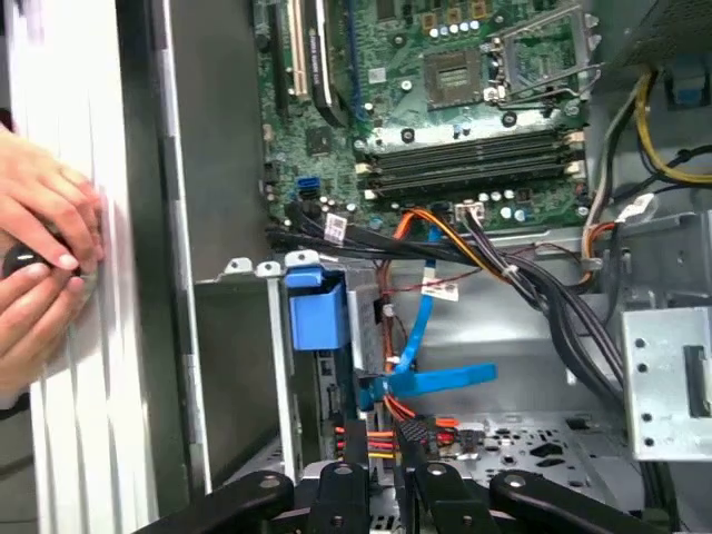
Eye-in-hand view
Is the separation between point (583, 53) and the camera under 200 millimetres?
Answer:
no
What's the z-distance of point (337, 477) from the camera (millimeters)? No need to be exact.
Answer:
108 millimetres
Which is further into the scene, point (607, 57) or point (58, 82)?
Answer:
point (58, 82)
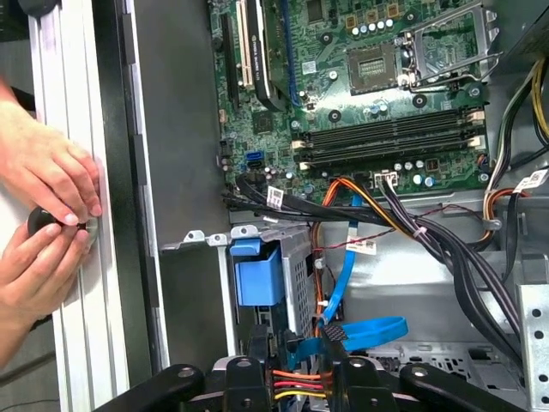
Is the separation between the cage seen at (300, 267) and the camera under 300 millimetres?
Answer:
yes
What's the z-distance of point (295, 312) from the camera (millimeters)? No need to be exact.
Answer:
213 millimetres
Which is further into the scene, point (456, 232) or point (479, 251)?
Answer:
point (456, 232)
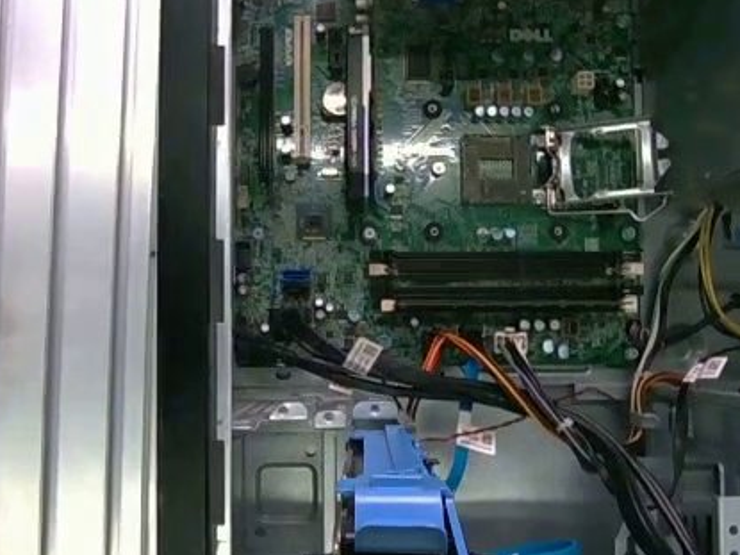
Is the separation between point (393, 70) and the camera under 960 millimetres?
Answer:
yes
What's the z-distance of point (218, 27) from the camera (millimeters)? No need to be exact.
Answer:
276 millimetres
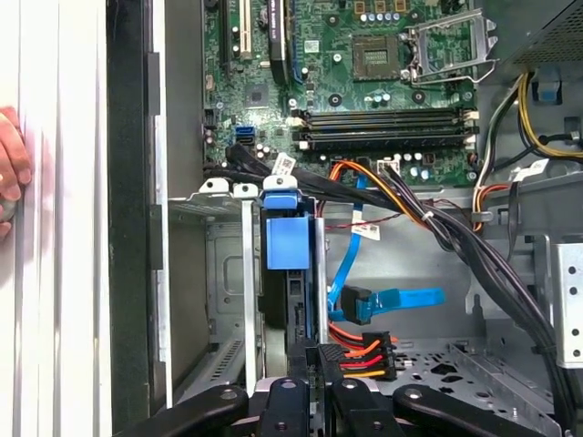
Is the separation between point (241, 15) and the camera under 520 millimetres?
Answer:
yes
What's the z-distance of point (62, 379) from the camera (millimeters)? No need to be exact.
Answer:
350 millimetres
